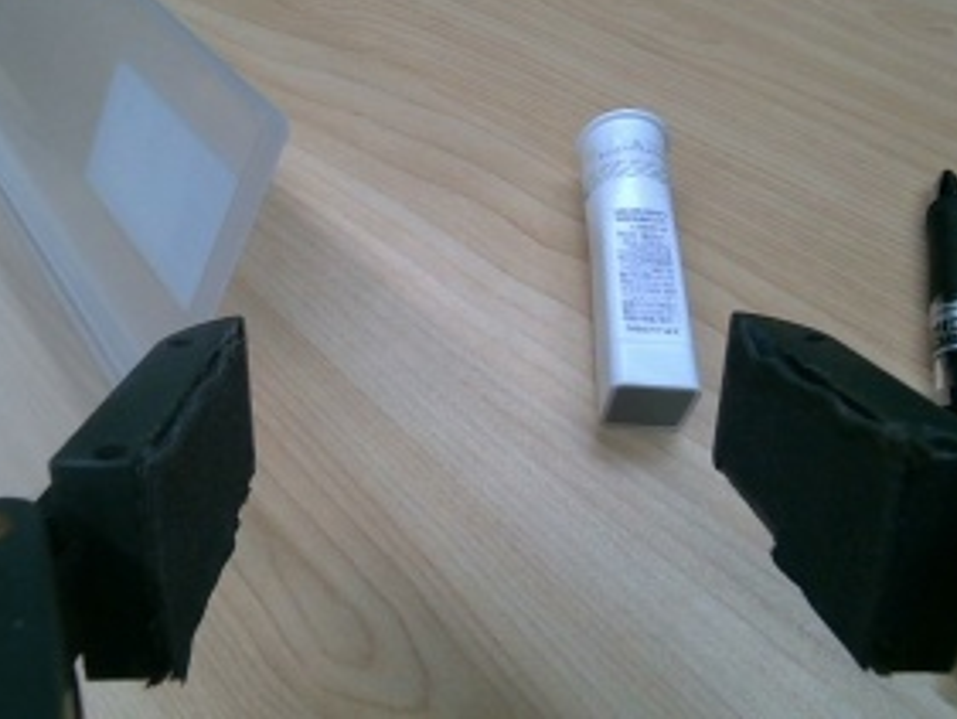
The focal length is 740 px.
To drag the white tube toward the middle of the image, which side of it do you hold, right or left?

Left

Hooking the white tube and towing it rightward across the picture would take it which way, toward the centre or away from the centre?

Away from the centre

